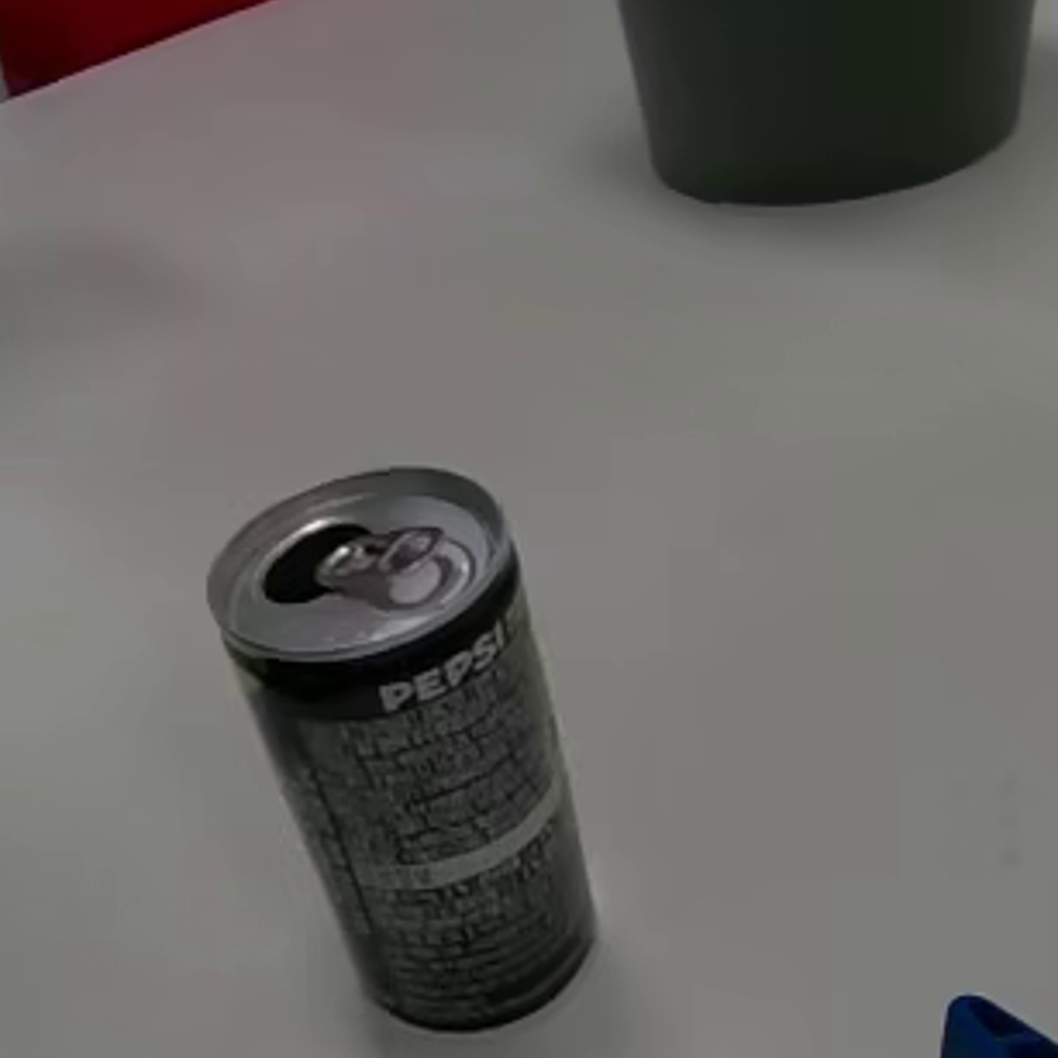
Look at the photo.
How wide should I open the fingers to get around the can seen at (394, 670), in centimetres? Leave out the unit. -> 4.8
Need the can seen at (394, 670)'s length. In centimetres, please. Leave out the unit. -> 11.0
